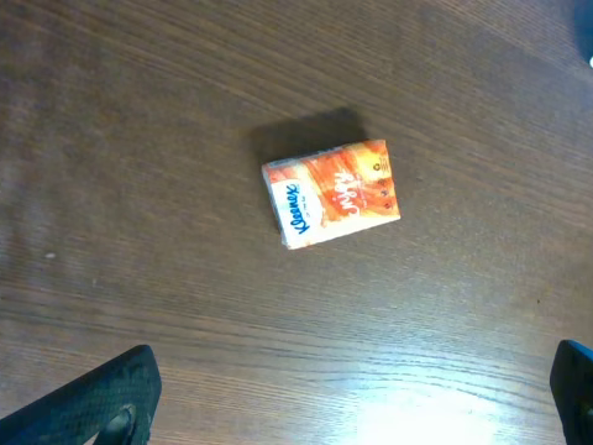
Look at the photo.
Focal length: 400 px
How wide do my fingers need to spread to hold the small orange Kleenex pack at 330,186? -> 2.0 in
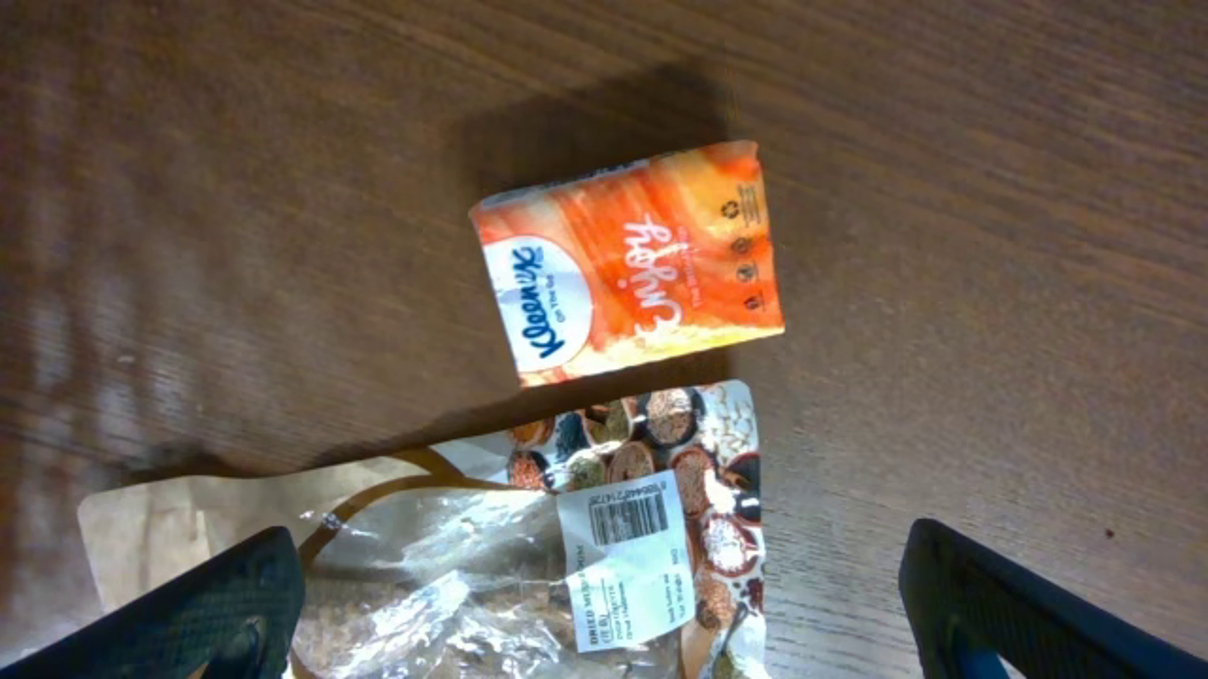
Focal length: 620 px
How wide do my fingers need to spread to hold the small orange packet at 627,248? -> 2.0 in
